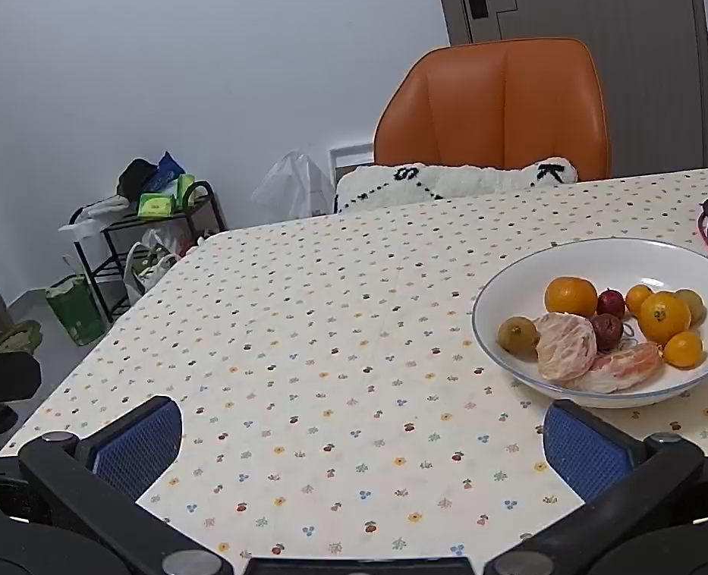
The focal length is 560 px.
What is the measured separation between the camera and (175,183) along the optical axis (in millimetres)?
2091

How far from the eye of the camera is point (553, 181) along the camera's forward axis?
0.841 metres

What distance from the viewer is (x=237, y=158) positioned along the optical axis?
2.107m

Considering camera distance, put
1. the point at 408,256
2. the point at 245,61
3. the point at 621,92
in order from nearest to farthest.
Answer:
the point at 408,256 → the point at 621,92 → the point at 245,61

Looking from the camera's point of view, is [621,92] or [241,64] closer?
[621,92]

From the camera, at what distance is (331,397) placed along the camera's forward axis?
430 millimetres

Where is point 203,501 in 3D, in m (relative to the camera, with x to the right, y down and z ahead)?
(-0.102, 0.145, 0.357)

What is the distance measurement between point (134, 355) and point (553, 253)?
1.383 ft

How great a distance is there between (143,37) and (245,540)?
209.8cm

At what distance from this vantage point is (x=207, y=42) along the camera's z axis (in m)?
1.900

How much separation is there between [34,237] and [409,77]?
7.497ft

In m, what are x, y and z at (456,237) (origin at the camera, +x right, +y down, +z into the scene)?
(0.115, -0.056, 0.628)

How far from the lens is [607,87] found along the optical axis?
1.677 m

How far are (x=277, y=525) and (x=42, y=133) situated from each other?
8.156ft

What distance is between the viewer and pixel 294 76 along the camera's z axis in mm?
1906

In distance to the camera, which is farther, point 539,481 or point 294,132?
point 294,132

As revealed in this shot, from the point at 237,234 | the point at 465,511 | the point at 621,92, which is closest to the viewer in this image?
the point at 465,511

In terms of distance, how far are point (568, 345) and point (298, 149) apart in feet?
5.947

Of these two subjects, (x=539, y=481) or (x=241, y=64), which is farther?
(x=241, y=64)

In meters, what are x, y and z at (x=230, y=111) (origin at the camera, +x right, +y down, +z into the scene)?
(-0.464, -0.657, 2.018)

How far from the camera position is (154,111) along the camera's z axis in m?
2.076

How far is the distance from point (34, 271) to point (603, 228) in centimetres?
285.5

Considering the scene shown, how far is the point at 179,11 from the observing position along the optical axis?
185.4 cm
